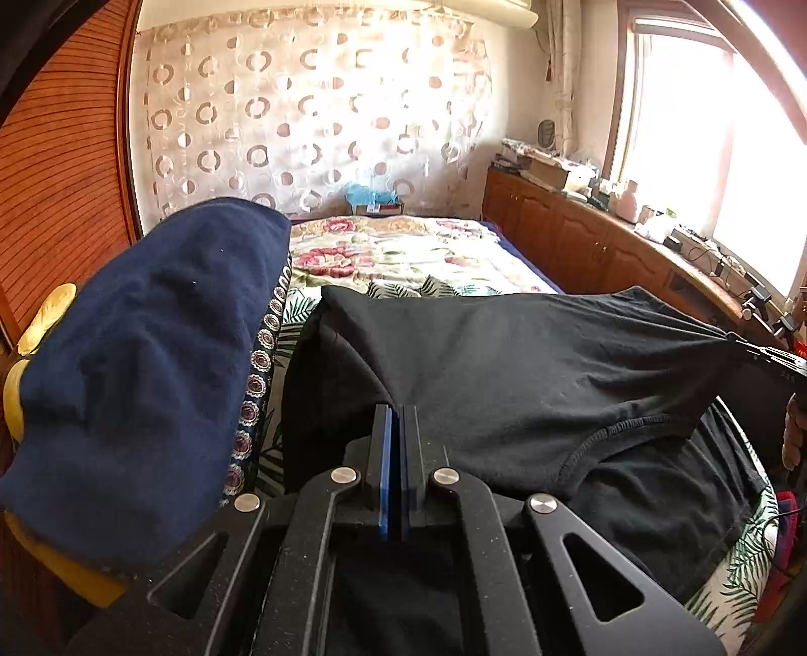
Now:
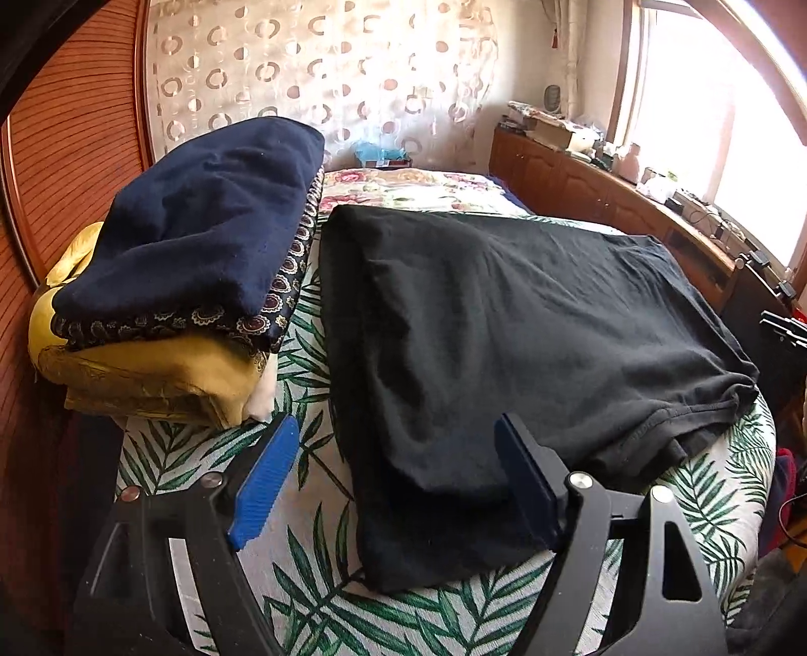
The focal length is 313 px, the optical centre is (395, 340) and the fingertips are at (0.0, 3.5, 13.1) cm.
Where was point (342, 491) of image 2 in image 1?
out of view
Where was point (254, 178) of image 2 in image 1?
[185, 328]
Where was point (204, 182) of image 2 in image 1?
[121, 345]
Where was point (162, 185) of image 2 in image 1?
[67, 356]
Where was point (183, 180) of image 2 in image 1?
[95, 339]
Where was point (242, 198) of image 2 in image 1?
[163, 380]
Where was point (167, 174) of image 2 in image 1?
[76, 332]
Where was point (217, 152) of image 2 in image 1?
[144, 275]
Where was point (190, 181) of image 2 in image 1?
[105, 341]
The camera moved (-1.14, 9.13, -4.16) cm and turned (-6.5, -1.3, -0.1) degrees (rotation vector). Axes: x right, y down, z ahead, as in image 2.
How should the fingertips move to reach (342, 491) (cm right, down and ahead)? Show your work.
Match in image 1: out of view, so can't triangulate
Estimated depth: about 13.6 cm
Right of the camera: about -2.5 cm
Down from the camera: about 7.2 cm
From the fingertips = (right, down, depth) - fingertips = (-2.5, 7.2, 13.6) - (0.0, 3.5, 13.1) = (-2.5, 3.7, 0.5) cm
Between the fingers? no
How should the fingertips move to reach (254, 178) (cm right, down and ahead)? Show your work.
Match in image 1: (185, 328)
Lens distortion: too large to triangulate
Estimated depth: about 18.3 cm
Right of the camera: about -9.9 cm
Down from the camera: about -11.4 cm
From the fingertips = (right, down, depth) - fingertips = (-9.9, -11.4, 18.3) - (0.0, 3.5, 13.1) = (-9.9, -14.9, 5.2) cm
Between the fingers? no
